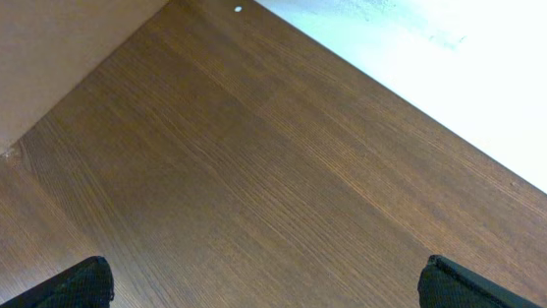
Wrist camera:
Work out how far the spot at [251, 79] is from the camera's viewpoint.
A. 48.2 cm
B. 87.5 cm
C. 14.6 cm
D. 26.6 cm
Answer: A
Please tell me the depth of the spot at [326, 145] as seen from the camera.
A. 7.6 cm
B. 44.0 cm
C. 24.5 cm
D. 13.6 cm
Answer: B
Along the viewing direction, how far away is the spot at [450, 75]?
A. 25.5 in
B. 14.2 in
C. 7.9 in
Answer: B
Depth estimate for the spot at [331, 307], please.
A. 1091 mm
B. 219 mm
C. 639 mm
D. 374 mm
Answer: D
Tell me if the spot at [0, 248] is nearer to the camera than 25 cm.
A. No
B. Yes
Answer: A
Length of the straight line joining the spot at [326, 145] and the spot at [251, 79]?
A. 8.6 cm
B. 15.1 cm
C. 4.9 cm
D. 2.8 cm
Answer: B
